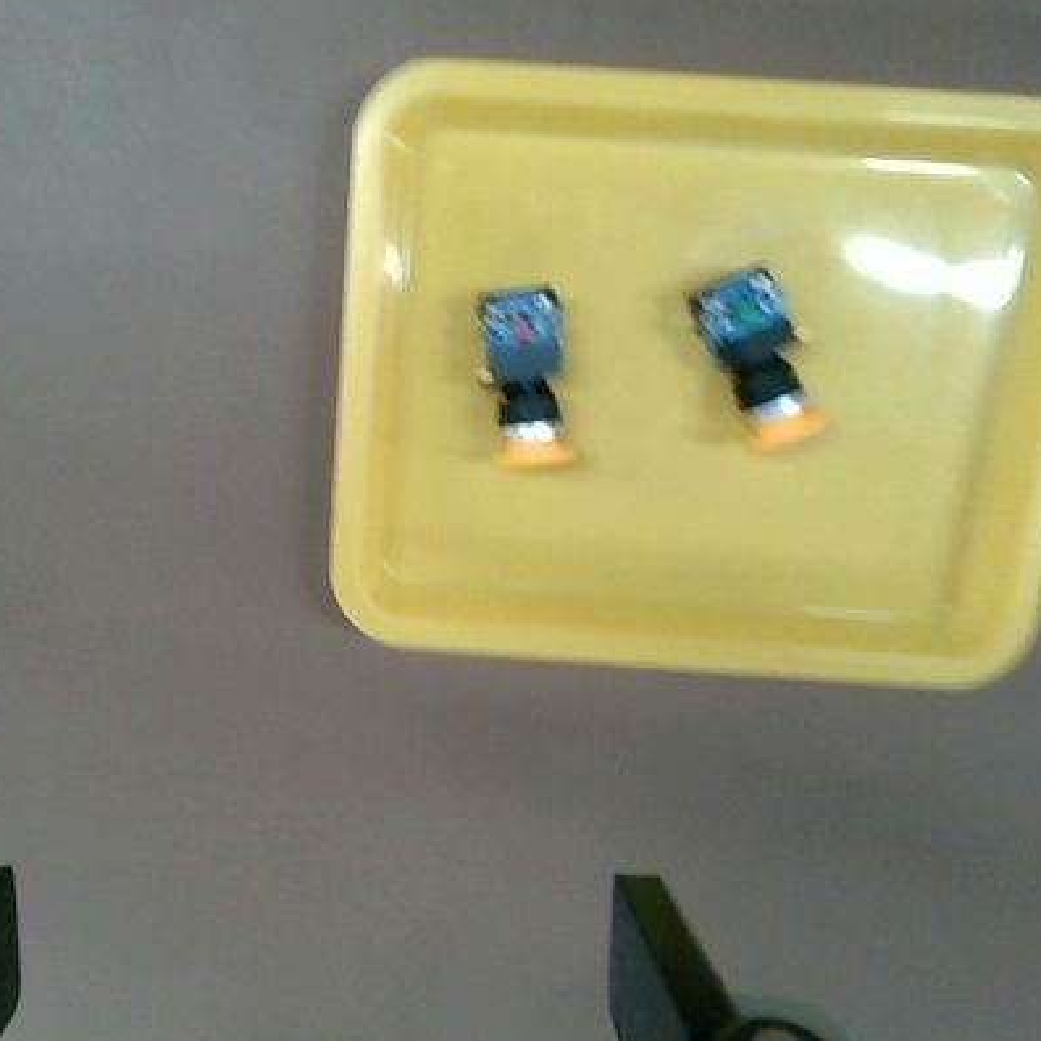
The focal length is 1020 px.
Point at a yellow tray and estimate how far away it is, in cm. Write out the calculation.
Position in the image: (937, 232)
Opposite edges: (709, 669), (747, 79)
Size in pixels = √((747 - 709)² + (669 - 79)²) = 591 px
True size ≈ 26.9 cm
Distance = focal length × true size / size in pixels = 1020 × 26.9 / 591 = 46.4 cm
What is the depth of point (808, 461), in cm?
48.7
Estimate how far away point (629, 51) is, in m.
0.456
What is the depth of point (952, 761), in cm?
51.7
